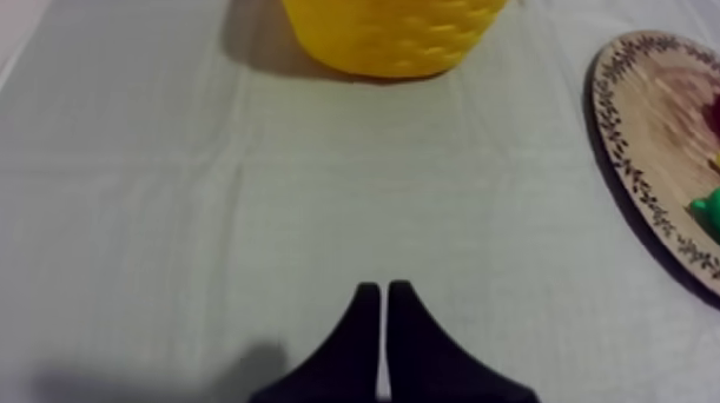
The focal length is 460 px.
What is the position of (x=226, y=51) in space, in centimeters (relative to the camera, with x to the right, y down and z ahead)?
(-11.3, -12.7, 35.8)

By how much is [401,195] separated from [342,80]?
109 millimetres

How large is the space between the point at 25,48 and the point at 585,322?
56.0cm

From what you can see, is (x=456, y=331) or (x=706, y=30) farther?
(x=706, y=30)

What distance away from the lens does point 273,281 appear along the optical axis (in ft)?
0.882

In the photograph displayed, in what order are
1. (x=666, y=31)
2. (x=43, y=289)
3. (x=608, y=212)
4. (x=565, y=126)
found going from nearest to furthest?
(x=43, y=289), (x=608, y=212), (x=565, y=126), (x=666, y=31)

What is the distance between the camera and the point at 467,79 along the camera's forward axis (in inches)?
14.06

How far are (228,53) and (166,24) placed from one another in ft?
0.272

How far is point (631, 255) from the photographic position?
11.33 inches

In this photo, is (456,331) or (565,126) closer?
(456,331)

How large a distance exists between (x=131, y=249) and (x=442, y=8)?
25.7 centimetres

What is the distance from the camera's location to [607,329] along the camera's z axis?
261 mm

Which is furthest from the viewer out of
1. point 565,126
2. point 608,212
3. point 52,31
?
point 52,31

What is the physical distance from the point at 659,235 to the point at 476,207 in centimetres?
14.5

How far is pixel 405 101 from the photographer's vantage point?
341 mm

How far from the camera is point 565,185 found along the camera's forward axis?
1.027 ft

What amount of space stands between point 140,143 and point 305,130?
12.6cm

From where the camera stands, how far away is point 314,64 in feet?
1.164

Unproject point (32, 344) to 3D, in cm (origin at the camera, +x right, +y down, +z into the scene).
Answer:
(-21.9, 9.4, 23.4)

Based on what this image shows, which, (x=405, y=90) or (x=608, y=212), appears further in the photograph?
(x=405, y=90)

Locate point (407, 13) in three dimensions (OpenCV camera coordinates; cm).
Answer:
(3.0, -12.1, 27.5)

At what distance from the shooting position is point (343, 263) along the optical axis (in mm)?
277

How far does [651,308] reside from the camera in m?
0.269
